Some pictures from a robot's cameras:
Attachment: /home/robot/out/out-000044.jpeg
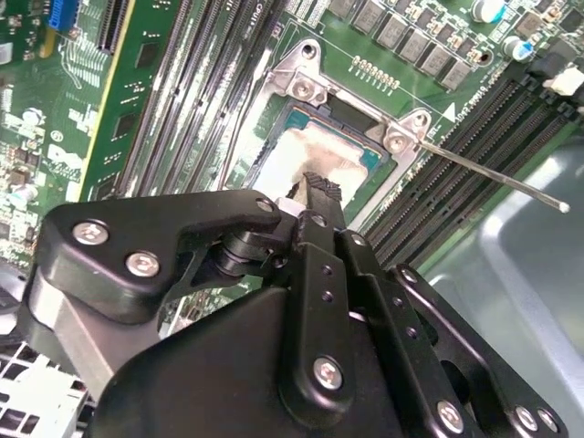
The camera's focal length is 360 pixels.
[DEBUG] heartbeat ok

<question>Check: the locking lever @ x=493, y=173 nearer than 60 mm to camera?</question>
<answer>No.</answer>
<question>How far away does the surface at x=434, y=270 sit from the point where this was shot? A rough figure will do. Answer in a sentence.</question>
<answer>The camera sees the surface at x=434, y=270 at a depth of 202 mm.</answer>
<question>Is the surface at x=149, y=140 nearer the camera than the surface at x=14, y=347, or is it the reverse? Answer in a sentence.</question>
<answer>Between the surface at x=149, y=140 and the surface at x=14, y=347, the one that comes first in depth is the surface at x=149, y=140.</answer>
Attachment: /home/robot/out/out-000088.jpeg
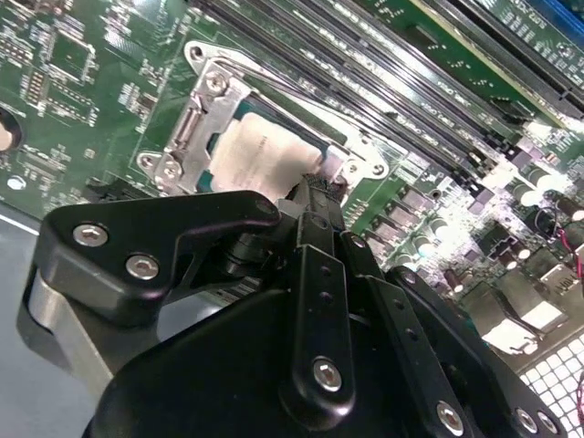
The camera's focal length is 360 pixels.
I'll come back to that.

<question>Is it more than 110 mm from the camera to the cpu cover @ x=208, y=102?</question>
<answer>Yes.</answer>
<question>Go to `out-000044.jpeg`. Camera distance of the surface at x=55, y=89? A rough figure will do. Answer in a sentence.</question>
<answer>The depth at the surface at x=55, y=89 is 152 mm.</answer>
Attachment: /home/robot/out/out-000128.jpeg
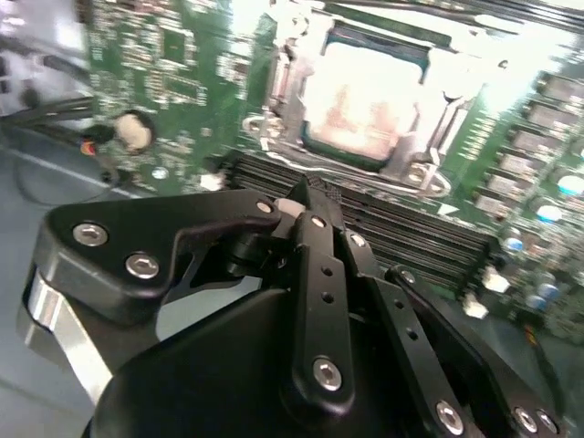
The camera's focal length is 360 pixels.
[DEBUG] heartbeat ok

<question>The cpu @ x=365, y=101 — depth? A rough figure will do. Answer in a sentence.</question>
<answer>The distance between the lens and the cpu @ x=365, y=101 is 151 mm.</answer>
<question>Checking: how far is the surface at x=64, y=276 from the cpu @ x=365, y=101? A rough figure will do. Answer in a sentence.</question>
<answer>The segment joining the surface at x=64, y=276 and the cpu @ x=365, y=101 has a length of 127 mm.</answer>
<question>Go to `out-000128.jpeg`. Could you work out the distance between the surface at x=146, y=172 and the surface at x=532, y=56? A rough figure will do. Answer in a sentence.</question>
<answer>The distance separating the surface at x=146, y=172 and the surface at x=532, y=56 is roughly 198 mm.</answer>
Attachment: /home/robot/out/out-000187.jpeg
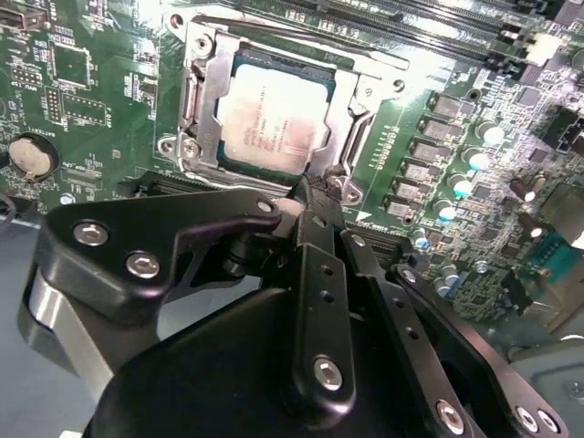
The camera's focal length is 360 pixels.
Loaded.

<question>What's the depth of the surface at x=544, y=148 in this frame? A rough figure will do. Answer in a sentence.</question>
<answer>From the viewpoint of this photo, the surface at x=544, y=148 is 161 mm away.</answer>
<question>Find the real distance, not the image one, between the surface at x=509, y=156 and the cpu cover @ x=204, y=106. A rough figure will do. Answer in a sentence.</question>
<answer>distance from the surface at x=509, y=156 to the cpu cover @ x=204, y=106 is roughly 139 mm</answer>
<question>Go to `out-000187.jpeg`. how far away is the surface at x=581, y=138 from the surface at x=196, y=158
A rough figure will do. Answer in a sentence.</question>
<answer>The surface at x=196, y=158 and the surface at x=581, y=138 sit about 167 mm from each other.</answer>
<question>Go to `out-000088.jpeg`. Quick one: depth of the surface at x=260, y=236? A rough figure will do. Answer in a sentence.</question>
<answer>The surface at x=260, y=236 sits 108 mm from the camera.</answer>
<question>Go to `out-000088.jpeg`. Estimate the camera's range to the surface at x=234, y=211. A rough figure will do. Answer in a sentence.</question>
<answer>The camera is separated from the surface at x=234, y=211 by 102 mm.</answer>
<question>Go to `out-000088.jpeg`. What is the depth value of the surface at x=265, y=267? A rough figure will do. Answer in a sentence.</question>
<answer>Looking through the camera, the surface at x=265, y=267 is about 113 mm away.</answer>
